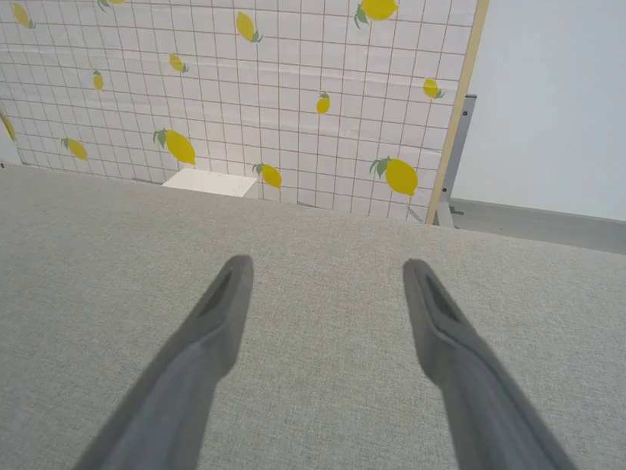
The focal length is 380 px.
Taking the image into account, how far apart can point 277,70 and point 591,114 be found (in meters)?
0.698

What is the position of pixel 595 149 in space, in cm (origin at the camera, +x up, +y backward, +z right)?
(19.8, -85.0, 65.3)

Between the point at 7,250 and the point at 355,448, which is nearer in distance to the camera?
the point at 355,448

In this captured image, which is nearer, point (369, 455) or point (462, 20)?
point (369, 455)

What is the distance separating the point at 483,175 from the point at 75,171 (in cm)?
109.5

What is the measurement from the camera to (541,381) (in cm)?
25.8

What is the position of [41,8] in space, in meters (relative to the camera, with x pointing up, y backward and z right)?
(0.501, -0.793, -0.600)

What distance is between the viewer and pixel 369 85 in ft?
2.400

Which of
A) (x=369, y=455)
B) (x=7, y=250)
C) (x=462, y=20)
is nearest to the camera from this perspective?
(x=369, y=455)

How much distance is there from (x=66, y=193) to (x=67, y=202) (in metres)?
0.026

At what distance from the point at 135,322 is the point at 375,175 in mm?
651

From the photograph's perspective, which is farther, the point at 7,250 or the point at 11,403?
the point at 7,250

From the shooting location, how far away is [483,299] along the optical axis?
1.058 ft

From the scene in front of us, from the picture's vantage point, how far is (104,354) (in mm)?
246

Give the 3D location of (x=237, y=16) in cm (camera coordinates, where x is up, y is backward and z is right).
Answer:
(42.5, -71.7, -14.7)

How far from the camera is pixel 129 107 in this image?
34.74 inches

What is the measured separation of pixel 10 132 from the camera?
3.300 ft

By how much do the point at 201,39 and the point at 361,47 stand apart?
329 millimetres

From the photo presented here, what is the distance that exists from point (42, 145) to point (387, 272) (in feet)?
3.568

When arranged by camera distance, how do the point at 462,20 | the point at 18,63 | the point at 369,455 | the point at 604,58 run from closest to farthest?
1. the point at 369,455
2. the point at 462,20
3. the point at 604,58
4. the point at 18,63

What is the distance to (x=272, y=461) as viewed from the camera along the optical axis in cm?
20.5

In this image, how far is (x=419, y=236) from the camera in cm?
39.6

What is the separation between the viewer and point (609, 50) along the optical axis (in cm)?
74.3
